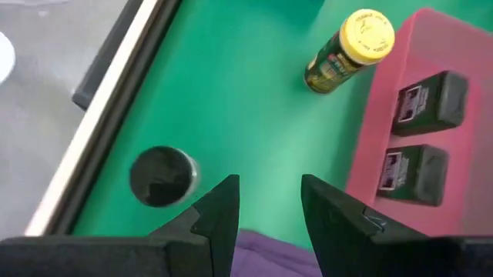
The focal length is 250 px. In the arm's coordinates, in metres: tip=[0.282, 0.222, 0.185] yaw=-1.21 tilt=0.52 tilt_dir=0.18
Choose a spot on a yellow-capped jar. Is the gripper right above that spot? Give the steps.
Yellow-capped jar: pixel (360, 45)
Spot straight below the gripper: (241, 183)
Gap right in the picture ≈ 0.097 m
Gap up in the picture ≈ 0.121 m
Picture right, in the arm's axes = (cos(yaw), sin(yaw)) = (cos(-1.21), sin(-1.21)) = (0.353, -0.936)
Picture up, in the arm's axes = (-sin(yaw), cos(yaw)) = (0.936, 0.353)
Move = gap right · picture right + gap up · picture up = 0.097 · (0.353, -0.936) + 0.121 · (0.936, 0.353) = (0.147, -0.048) m
Goal = tip + move = (0.282, 0.222) + (0.147, -0.048) = (0.429, 0.174) m
Length of the move = √(0.147² + (-0.048)²) = 0.155 m
Lined up (within 0.02 m)? 0.155 ≥ 0.02, so no
